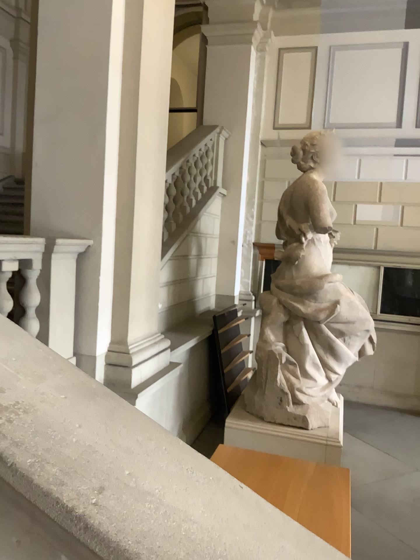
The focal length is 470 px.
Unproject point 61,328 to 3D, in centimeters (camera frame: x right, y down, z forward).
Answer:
(-96, 35, 306)

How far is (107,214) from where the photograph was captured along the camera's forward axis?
10.8 feet

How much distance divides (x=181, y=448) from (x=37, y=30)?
3.30 meters

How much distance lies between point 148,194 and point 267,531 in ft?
10.2

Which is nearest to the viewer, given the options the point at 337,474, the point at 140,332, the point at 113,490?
the point at 113,490

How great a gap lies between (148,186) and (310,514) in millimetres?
2448

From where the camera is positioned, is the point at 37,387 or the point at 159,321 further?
the point at 159,321

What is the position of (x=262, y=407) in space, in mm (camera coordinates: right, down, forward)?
(554, 1380, 4871)

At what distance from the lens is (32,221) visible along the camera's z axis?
3.31 m

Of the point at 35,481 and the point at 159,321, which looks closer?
the point at 35,481

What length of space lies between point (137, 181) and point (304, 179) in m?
2.13

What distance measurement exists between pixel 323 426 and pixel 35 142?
12.5 feet

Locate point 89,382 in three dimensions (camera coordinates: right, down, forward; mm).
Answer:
(-210, 191, 825)

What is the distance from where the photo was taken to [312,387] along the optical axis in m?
4.88

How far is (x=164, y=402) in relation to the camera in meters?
3.82

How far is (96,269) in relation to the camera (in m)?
3.29

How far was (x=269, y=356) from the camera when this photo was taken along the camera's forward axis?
493 centimetres

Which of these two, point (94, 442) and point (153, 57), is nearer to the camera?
point (94, 442)

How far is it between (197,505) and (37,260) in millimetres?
2415

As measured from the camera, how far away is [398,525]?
4121mm

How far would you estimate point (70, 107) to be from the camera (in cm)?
319

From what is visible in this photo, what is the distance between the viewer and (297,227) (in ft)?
16.3

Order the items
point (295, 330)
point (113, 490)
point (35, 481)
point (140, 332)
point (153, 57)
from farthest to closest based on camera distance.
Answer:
point (295, 330)
point (140, 332)
point (153, 57)
point (113, 490)
point (35, 481)
